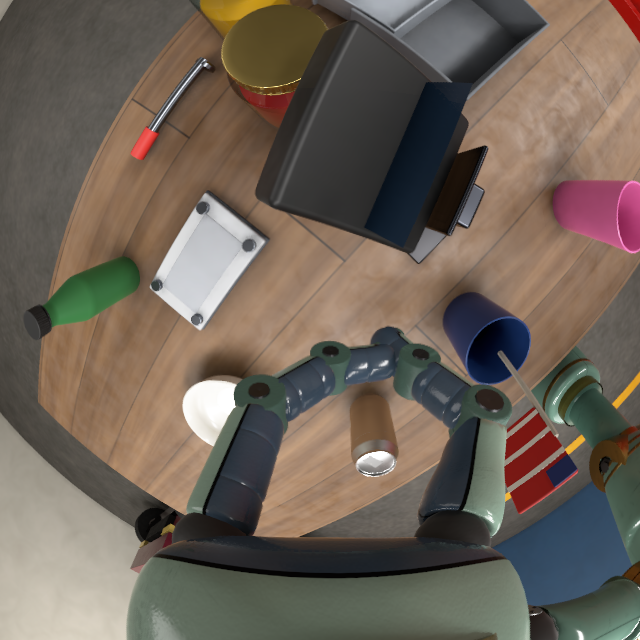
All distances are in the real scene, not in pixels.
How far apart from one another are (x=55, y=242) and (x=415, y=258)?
6.493 feet

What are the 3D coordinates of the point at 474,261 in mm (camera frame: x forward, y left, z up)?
(348, -203, 77)

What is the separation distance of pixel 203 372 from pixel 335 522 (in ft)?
7.62

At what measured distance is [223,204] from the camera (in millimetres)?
330

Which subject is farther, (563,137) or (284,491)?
(284,491)

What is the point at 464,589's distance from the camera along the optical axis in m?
0.02

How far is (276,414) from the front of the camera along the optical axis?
0.06 meters

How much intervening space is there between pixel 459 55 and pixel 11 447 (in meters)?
4.90

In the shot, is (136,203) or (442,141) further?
(136,203)

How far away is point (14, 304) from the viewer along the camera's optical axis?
1437 mm

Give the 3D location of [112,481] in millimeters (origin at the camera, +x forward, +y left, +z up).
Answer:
(2188, 2127, -1656)

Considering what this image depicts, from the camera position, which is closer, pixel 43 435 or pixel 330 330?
pixel 330 330

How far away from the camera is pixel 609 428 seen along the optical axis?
33.5 centimetres

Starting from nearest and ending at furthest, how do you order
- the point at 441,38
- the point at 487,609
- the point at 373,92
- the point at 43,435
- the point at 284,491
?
the point at 487,609 → the point at 373,92 → the point at 441,38 → the point at 284,491 → the point at 43,435

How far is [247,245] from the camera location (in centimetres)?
33.2

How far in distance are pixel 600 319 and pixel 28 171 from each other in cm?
373.5

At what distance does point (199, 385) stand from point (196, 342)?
2.55 inches

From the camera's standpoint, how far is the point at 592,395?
16.25 inches

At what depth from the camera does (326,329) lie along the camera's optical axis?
0.40 m

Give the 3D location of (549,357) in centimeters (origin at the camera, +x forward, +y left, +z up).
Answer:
(39.8, -39.3, -6.4)

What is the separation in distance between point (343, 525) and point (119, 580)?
9.680ft

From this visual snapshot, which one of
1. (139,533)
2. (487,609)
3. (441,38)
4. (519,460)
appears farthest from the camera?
(139,533)

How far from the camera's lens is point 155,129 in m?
0.27
